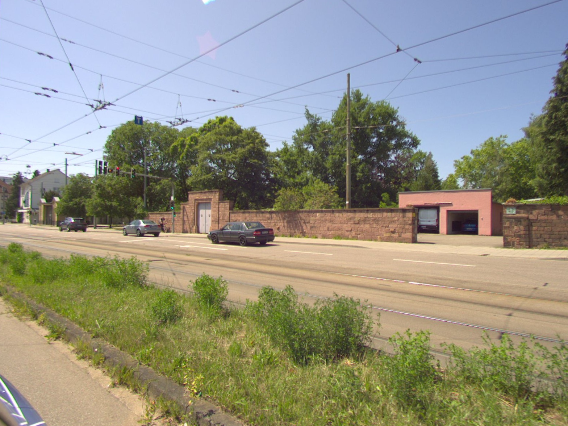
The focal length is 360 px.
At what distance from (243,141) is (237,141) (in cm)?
465

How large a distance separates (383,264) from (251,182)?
29216 millimetres

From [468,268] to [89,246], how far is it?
69.0 feet

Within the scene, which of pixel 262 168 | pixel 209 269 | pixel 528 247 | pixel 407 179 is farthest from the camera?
pixel 407 179

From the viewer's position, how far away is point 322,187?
87.3 feet

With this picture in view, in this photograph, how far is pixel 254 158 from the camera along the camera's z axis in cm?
4077

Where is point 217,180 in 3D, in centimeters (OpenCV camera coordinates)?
(-691, -327, 3797)

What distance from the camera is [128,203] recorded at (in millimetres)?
58459

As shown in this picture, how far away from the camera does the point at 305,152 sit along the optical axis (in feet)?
151

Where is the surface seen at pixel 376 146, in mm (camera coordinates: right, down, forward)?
(11008, -7633, 42608)

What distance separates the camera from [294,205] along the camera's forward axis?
25.8 metres

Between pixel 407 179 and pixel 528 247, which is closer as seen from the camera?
pixel 528 247

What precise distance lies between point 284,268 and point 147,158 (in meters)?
41.9

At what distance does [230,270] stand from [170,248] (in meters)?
11.4

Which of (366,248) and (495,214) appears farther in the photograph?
(495,214)

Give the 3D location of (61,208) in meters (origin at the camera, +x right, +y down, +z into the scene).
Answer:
(-37.93, -0.76, 62.94)

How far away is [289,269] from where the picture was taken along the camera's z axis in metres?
11.5

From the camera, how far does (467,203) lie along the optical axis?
3221 cm

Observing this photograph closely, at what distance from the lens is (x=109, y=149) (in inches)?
1843

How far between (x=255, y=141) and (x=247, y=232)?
824 inches

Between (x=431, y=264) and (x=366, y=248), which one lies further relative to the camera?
(x=366, y=248)

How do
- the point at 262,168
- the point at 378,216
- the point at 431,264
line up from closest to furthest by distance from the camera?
the point at 431,264 < the point at 378,216 < the point at 262,168

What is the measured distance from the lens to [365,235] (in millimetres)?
21849
